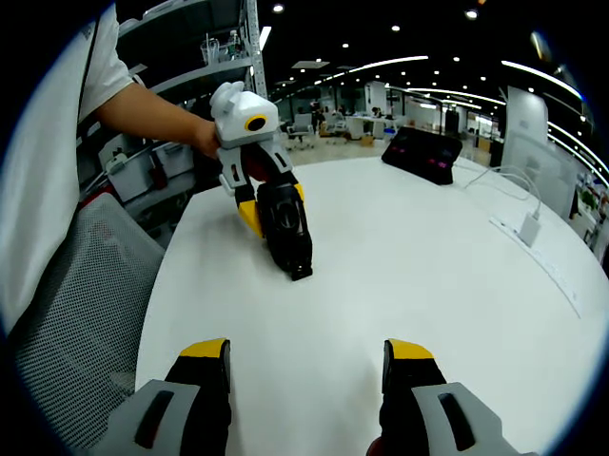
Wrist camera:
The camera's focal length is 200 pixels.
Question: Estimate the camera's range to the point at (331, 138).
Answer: 4.511 m

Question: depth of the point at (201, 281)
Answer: 0.232 m

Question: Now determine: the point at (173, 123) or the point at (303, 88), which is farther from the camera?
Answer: the point at (303, 88)

